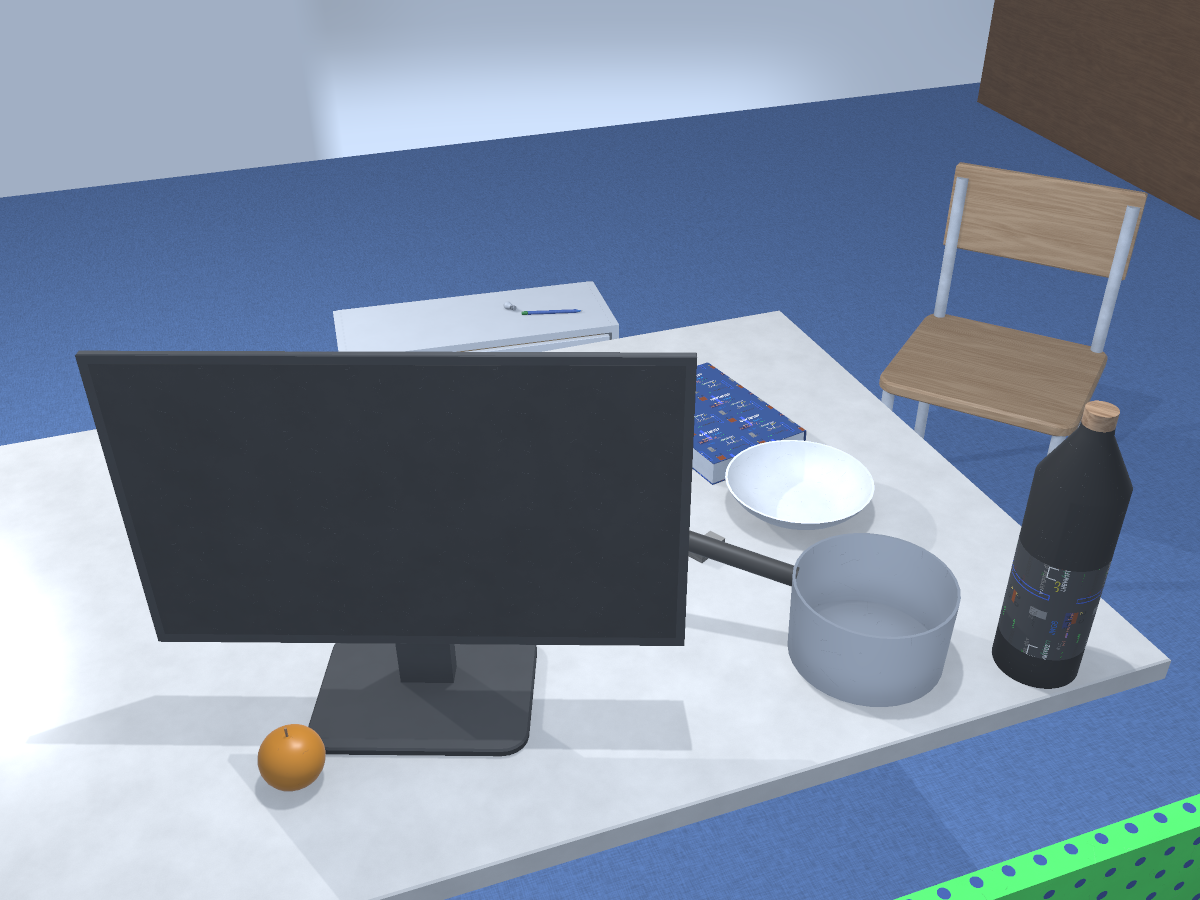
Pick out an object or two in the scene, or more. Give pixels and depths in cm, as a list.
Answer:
- bowl (799, 484): 148.4 cm
- pot (864, 602): 128.8 cm

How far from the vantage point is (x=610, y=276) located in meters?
4.20

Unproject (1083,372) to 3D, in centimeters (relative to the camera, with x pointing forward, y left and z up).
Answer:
(263.3, -111.8, 17.9)

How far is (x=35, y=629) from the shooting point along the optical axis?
1.27 metres

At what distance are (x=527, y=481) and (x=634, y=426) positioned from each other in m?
0.11

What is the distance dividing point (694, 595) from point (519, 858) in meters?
0.40

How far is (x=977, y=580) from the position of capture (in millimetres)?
1325

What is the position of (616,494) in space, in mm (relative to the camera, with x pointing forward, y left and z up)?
(1031, -15, -40)

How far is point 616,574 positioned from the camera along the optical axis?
3.549 ft

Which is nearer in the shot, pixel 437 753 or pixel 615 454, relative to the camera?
pixel 615 454

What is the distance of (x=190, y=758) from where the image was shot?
1.11 m

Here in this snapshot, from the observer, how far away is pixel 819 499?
4.777 ft

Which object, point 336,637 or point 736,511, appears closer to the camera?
point 336,637

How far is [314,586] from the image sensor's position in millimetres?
1097

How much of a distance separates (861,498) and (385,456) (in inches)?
26.08

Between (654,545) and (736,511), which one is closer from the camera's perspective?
(654,545)

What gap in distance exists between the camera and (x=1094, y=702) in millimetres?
2387

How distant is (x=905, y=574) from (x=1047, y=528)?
19.7 cm
